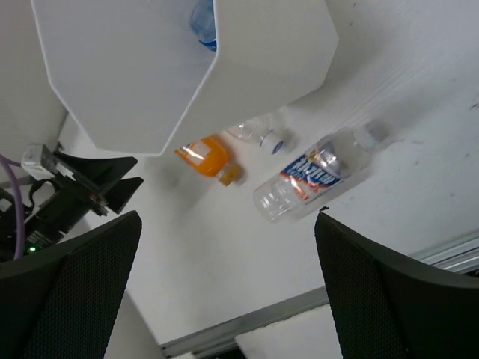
Before the grasp: does the small bottle @ (349, 157) fit within a 3 cm grip aperture? True or false?
=> False.
Which of the small bottle @ (349, 157) or the orange bottle @ (205, 155) is the shorter distance from the camera?
=> The small bottle.
Depth to the white cap @ (272, 143), please. I need it in cm.
=> 43.6 cm.
How long is the small bottle @ (349, 157) from one end to the other in cm?
=> 21.4 cm.
